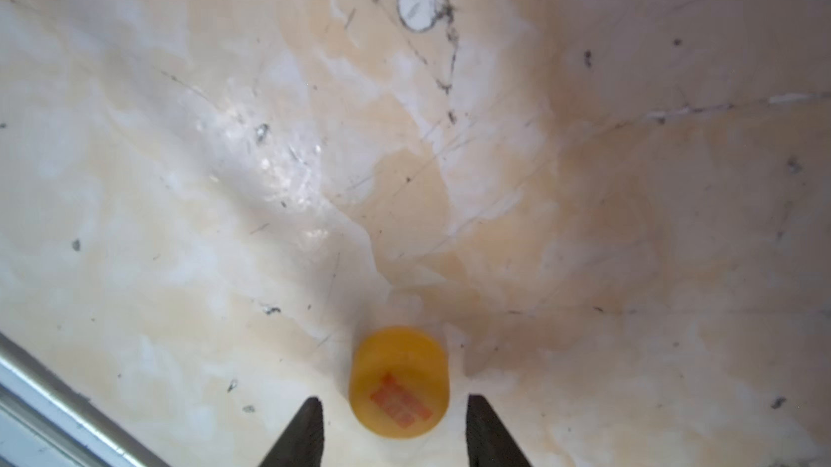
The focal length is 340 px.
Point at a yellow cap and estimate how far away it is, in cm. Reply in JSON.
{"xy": [420, 403], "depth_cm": 8.9}
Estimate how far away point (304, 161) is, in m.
0.09
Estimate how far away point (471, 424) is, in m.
0.09
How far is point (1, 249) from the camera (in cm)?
9.6
